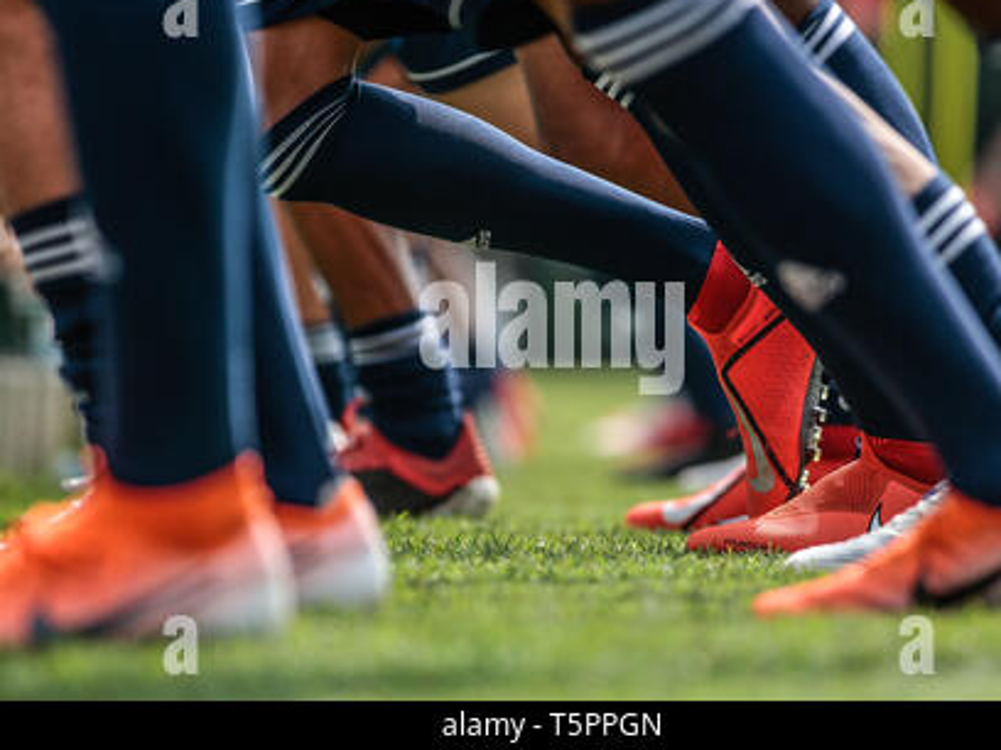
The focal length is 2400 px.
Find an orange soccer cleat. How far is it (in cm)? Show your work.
Location: (761, 381)
Edges: (720, 246), (796, 493)
Size in the image = sqrt((796 - 720)^2 + (493 - 246)^2) = 258 px
Real size ≈ 20.9 cm
Distance = focal length * real size / size in the image = 2400 * 20.9 / 258 = 194.4 cm
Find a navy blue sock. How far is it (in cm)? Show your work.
Location: (474, 187)
Edges: (273, 128), (710, 256)
Size in the image = sqrt((710 - 273)^2 + (256 - 128)^2) = 455 px
Real size ≈ 36.1 cm
Distance = focal length * real size / size in the image = 2400 * 36.1 / 455 = 190.4 cm
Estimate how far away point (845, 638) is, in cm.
141.7
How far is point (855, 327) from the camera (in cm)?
142.9
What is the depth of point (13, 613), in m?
1.402
